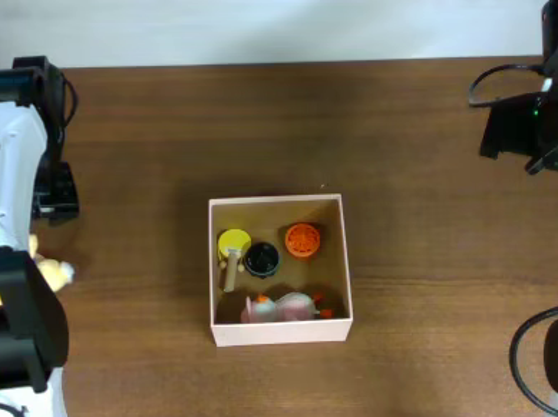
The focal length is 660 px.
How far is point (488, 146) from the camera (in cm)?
75.2
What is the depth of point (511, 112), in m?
0.728
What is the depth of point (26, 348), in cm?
56.1
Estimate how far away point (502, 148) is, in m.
0.723
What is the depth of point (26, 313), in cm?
54.0
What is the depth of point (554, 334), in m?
0.564
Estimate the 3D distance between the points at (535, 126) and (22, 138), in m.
0.517
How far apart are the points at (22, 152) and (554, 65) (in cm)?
48.8
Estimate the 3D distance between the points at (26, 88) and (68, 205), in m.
0.196
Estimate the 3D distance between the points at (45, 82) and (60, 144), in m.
0.081
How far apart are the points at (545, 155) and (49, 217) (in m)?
0.587
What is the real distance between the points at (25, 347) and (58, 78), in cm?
35.6
